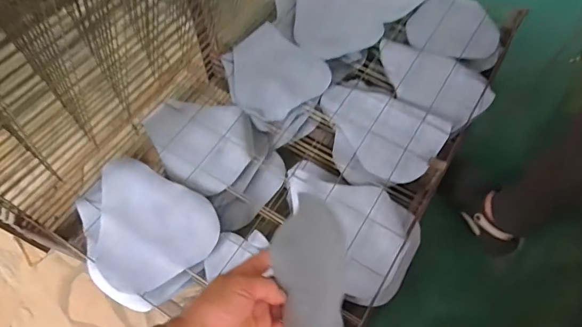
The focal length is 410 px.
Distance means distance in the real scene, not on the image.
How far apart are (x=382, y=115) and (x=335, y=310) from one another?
1.637 ft

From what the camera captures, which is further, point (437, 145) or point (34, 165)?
point (437, 145)

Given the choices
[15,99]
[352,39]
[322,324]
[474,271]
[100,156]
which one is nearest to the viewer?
[15,99]

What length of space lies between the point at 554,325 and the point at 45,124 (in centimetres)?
121.4

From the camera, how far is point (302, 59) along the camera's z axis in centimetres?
111.1

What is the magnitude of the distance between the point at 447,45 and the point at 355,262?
2.224 ft

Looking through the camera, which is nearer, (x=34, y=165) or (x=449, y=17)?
(x=34, y=165)

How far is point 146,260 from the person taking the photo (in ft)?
2.815

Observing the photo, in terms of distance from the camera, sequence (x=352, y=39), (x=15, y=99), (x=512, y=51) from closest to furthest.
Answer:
(x=15, y=99), (x=352, y=39), (x=512, y=51)

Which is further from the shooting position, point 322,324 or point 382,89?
point 382,89

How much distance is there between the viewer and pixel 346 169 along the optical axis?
100.2 centimetres

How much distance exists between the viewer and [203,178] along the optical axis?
959mm

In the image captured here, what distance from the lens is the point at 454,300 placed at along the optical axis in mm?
1065

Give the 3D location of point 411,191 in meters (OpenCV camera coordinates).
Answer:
(0.310, 0.073, 1.062)

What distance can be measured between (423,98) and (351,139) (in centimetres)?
23.2

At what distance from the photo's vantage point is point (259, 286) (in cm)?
38.3

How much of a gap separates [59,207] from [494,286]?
1068 mm

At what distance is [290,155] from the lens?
1.056 m

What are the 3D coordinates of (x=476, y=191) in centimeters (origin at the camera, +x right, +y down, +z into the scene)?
(48.7, 7.5, 108.3)

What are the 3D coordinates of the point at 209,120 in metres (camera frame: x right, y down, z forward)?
(-0.206, -0.109, 1.045)

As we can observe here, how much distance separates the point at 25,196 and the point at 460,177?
3.383 feet

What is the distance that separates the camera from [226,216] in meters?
0.970

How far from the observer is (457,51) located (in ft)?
3.778
